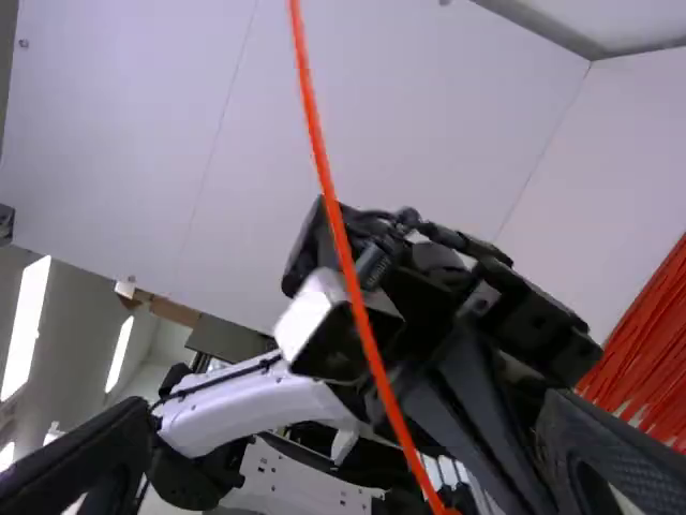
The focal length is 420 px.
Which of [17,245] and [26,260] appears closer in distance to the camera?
[17,245]

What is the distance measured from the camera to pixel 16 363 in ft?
9.569

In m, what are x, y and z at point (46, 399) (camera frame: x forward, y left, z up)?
(3.312, 2.371, -1.091)

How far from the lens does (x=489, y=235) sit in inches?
34.41

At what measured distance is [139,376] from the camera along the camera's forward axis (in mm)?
4296

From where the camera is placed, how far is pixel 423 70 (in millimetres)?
762

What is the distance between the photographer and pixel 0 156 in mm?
804

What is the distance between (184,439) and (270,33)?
0.661 meters

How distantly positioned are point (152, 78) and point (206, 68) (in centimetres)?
10.0

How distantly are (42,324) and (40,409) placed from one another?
79.8 cm

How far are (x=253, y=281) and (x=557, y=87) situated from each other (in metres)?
0.708

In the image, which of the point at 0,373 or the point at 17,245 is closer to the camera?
the point at 17,245

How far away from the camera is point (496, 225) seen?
86.6 cm

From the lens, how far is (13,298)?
2.688 metres

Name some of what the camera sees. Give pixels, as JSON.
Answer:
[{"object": "strap", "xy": [339, 236]}]

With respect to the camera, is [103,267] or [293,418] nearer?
[293,418]

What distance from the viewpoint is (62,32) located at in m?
0.724

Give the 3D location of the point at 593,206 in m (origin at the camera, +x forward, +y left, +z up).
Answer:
(0.629, -0.375, 0.084)
